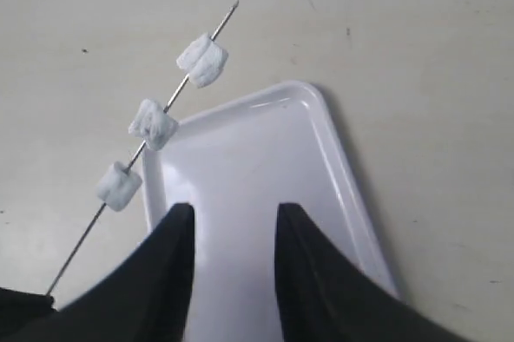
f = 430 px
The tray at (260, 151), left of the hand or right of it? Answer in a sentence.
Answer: To bring the tool in line with the tray, nudge it right.
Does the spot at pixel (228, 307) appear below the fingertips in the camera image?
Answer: Yes.
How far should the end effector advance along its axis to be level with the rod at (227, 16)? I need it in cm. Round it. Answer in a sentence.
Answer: The fingertips would come level with the rod at (227, 16) after a forward move of 37 centimetres.
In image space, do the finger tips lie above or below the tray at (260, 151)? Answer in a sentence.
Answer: In the image, the finger tips are below the tray at (260, 151).
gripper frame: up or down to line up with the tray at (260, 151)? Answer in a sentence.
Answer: To aim directly at the tray at (260, 151), the end effector must shift, in its own frame, down.
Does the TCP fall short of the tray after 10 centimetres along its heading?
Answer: yes
